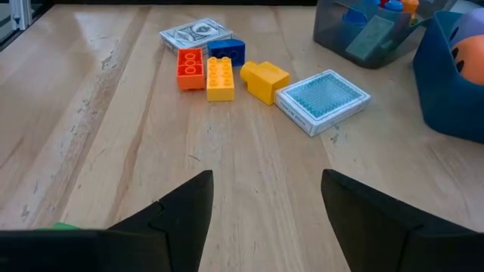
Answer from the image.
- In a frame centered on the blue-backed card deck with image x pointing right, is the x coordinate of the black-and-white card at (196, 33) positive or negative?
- negative
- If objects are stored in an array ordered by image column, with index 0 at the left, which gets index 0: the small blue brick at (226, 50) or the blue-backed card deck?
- the small blue brick
